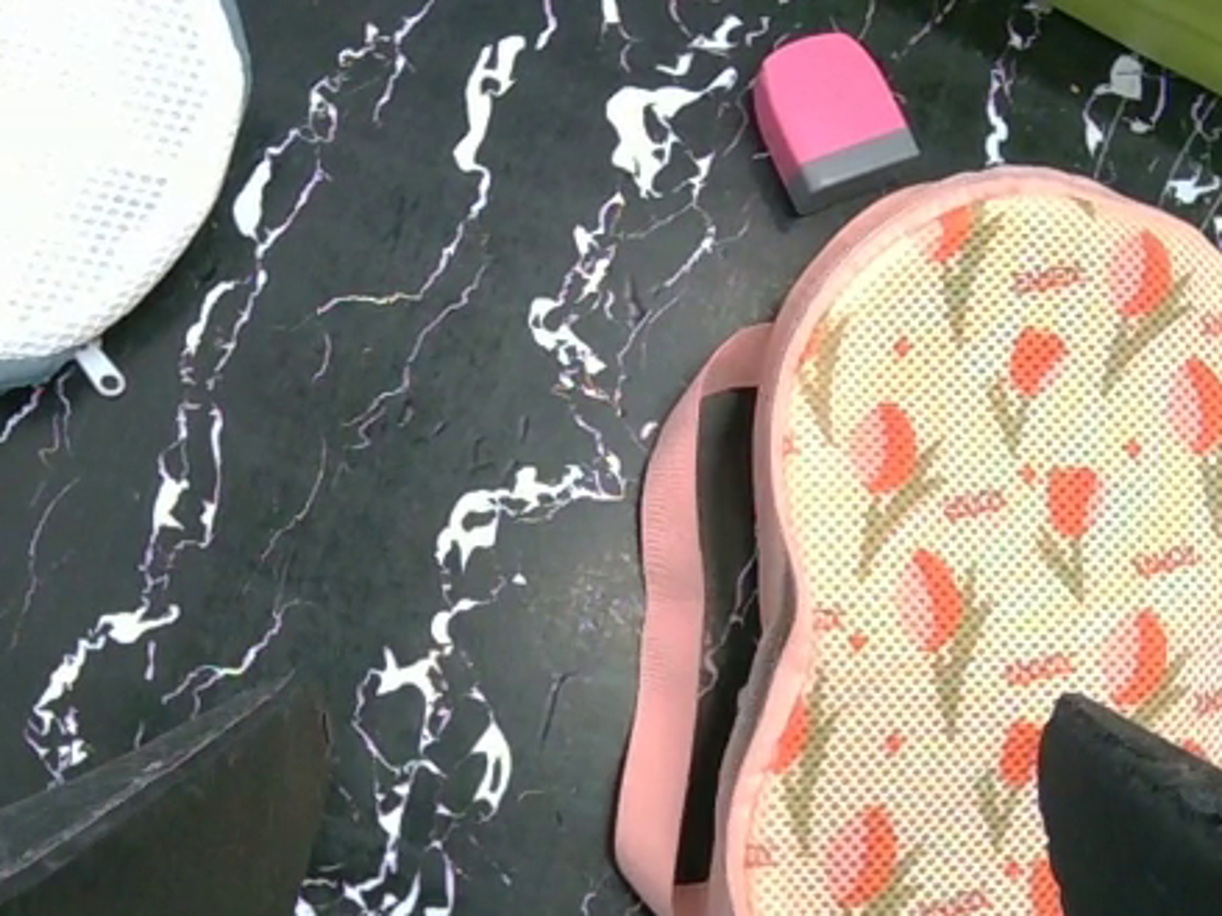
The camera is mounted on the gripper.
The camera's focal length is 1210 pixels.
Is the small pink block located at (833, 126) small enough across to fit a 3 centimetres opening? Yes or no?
no
